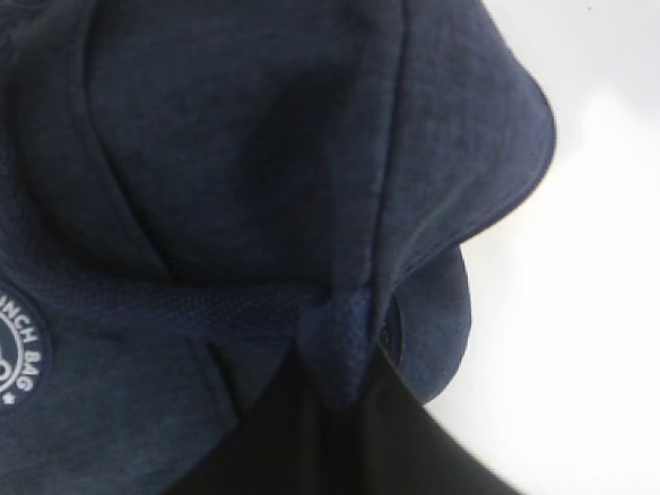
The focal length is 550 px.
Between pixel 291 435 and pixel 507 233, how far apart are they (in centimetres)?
30.6

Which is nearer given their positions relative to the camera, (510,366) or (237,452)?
(237,452)

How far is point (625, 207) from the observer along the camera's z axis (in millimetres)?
385

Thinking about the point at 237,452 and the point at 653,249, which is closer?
the point at 237,452

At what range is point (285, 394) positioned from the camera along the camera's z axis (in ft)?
0.297

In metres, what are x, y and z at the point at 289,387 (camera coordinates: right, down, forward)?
(-0.007, 0.023, 0.093)

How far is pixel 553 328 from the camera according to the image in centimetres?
36.6

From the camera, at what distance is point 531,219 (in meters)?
0.363

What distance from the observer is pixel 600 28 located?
384mm

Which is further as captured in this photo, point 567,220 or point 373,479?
point 567,220

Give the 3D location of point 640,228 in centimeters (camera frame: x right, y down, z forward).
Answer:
(21.3, -1.3, 38.8)

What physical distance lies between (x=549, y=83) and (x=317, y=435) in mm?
352

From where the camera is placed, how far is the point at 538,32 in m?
0.372

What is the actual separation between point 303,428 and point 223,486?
0.017 meters

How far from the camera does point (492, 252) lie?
0.355m

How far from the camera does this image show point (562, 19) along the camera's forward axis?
37.7 centimetres

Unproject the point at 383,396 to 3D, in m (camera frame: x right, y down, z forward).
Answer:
(0.009, 0.024, 0.090)

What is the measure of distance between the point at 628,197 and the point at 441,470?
37.3 centimetres

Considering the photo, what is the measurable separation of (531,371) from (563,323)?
0.038 m

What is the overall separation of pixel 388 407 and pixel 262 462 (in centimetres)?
2.3

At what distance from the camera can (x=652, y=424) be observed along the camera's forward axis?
0.381 metres
